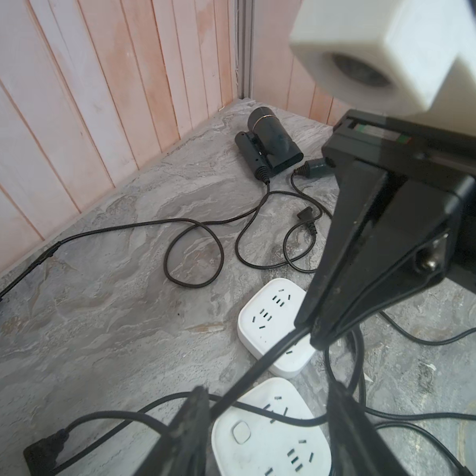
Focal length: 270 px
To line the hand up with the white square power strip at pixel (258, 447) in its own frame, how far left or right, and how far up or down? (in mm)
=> Left by 10 millimeters, down by 182 millimeters.
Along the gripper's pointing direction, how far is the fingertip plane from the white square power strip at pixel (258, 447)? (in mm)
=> 79 millimeters.
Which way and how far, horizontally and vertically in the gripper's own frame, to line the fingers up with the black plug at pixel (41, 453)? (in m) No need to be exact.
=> Left by 0.22 meters, down by 0.19 meters.
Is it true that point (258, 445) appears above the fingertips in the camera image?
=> No.
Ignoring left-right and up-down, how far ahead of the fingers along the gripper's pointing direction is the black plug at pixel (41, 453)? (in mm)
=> 80 millimeters.
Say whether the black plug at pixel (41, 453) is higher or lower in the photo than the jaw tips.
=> Lower.
